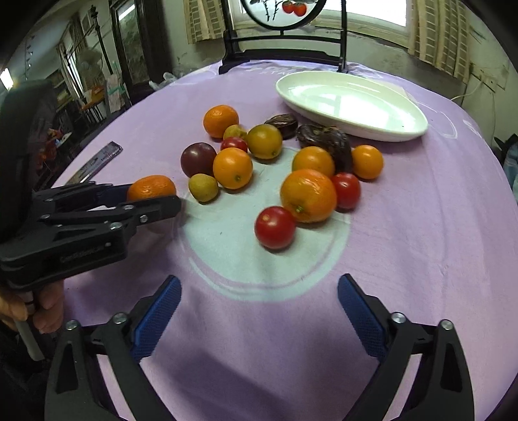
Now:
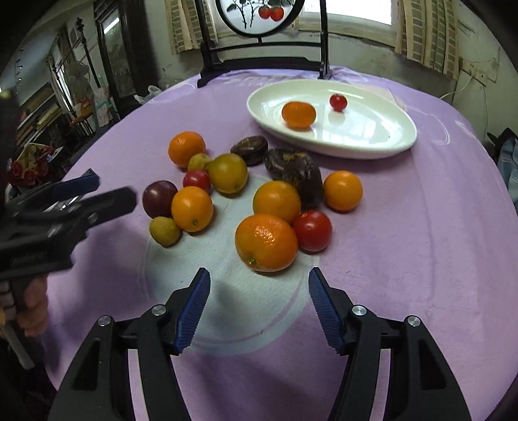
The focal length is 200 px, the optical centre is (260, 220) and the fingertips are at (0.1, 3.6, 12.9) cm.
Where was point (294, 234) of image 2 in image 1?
[334, 187]
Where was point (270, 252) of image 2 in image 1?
[317, 200]
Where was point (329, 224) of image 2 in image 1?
[359, 186]
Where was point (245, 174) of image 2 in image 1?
[281, 143]
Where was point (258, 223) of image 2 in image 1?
[304, 176]
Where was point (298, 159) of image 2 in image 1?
[333, 131]
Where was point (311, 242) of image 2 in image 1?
[345, 199]
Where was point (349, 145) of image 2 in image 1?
[370, 126]
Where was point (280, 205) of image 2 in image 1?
[318, 166]
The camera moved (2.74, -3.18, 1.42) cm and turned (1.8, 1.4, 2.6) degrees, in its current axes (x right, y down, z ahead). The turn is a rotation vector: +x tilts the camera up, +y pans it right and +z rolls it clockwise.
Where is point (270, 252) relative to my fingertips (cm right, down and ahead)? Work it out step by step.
In image 1: (317, 200)
Lens distortion: small
With the camera's turn undone = (317, 200) rotated by (-1.8, -1.4, -2.6) degrees = (311, 204)
Parallax in y = 204 - 252 = -48 px
Pixels from centre = 204 - 220 = -16 px
Depth = (focal length · move down - pixels from centre · move ahead) / parallax = (200 · (-3.18) - (-16) · 1.42) / (-48) = (-636 - (-22.72)) / (-48) = -613.28 / (-48) = 12.8 cm
Right of the camera = (x - centre x) · depth / focal length = (270 - 260) · 12.8 / 200 = 0.6 cm
Down from the camera = (y - centre y) · depth / focal length = (252 - 220) · 12.8 / 200 = 2.0 cm
From the fingertips = (right, down, depth) - fingertips = (0.6, 2.0, 12.8) - (0.1, 3.6, 12.9) = (0.5, -1.6, -0.1) cm
Would closing now pinch that exact spot? maybe
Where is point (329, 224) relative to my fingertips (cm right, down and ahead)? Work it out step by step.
In image 1: (359, 186)
Lens distortion: too large to triangulate
Depth ≈ 13.9 cm
Right of the camera ≈ 5.0 cm
Down from the camera ≈ 0.3 cm
From the fingertips = (right, down, depth) - fingertips = (5.0, 0.3, 13.9) - (0.1, 3.6, 12.9) = (4.9, -3.3, 1.0) cm
Would closing now pinch that exact spot? no
